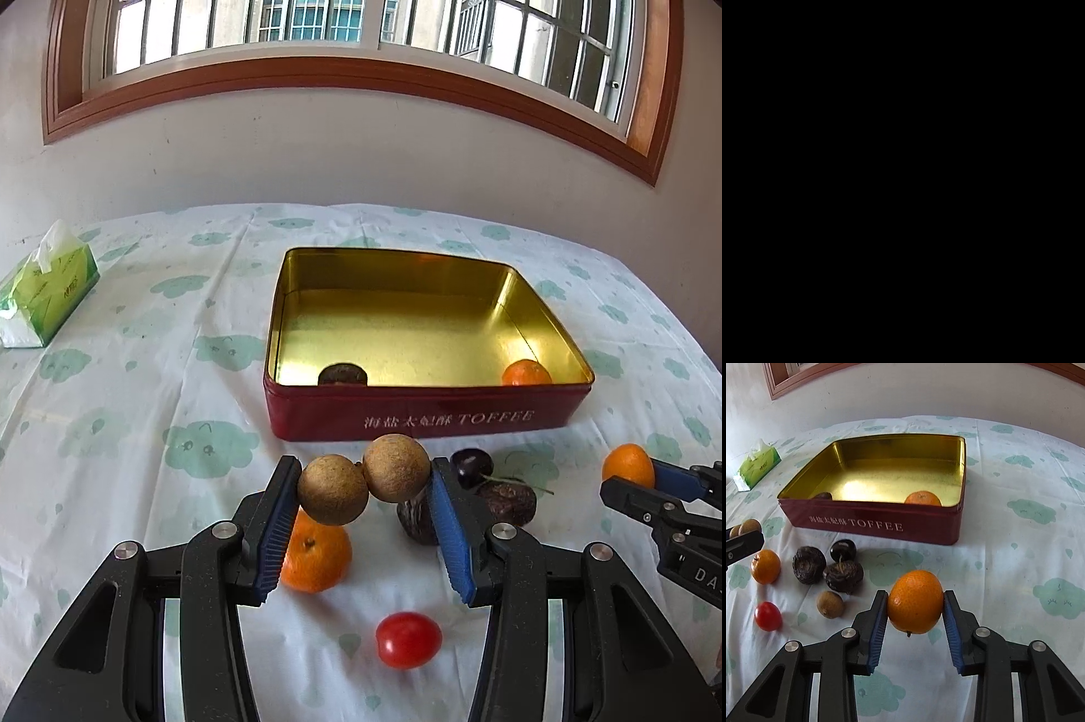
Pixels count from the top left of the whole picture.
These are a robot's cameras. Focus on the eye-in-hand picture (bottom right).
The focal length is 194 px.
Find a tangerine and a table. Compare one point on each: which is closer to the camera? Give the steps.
Tangerine: pixel (915, 602), depth ≈ 10.3 cm
Table: pixel (1057, 522), depth ≈ 20.5 cm
Compare the depths: 10.3 < 20.5
Closer: tangerine
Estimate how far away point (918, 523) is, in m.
0.176
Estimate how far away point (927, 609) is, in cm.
10.5
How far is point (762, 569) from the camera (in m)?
0.166
